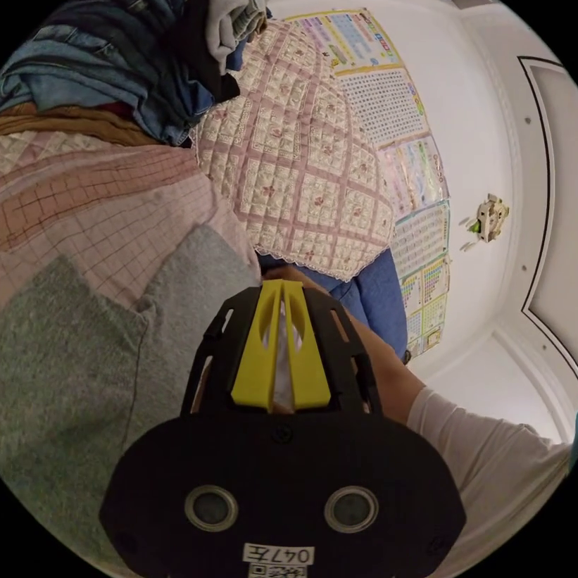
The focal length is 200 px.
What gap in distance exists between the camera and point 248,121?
1.094 m

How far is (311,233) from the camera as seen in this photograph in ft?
5.443

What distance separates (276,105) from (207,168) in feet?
2.479

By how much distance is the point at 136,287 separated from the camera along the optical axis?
0.492 m

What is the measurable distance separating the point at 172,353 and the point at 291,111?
180.5 cm

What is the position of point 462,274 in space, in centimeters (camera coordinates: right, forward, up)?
(418.2, 366.5, 30.0)

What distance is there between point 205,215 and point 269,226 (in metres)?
0.547

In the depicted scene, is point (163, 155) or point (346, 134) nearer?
point (163, 155)

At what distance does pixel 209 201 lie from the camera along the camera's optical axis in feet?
3.869

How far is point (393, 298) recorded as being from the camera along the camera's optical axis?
266.9 centimetres

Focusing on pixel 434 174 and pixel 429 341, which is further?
pixel 429 341

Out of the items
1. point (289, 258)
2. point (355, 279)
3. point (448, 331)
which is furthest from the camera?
point (448, 331)

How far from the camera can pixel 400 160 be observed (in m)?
2.502

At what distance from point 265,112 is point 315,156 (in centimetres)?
54.0

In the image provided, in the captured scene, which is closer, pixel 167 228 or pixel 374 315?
pixel 167 228

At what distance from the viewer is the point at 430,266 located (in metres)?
3.511

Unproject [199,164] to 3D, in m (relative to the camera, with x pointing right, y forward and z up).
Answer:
(-0.629, 1.139, 0.875)

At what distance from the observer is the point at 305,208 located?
1.540 metres

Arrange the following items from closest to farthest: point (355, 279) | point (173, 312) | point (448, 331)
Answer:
1. point (173, 312)
2. point (355, 279)
3. point (448, 331)

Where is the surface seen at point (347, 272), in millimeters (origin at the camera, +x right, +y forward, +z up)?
(627, 2058, 171)

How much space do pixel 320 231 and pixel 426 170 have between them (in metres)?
2.760

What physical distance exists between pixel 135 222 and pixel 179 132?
75.0 cm

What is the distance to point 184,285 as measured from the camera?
70.9 centimetres
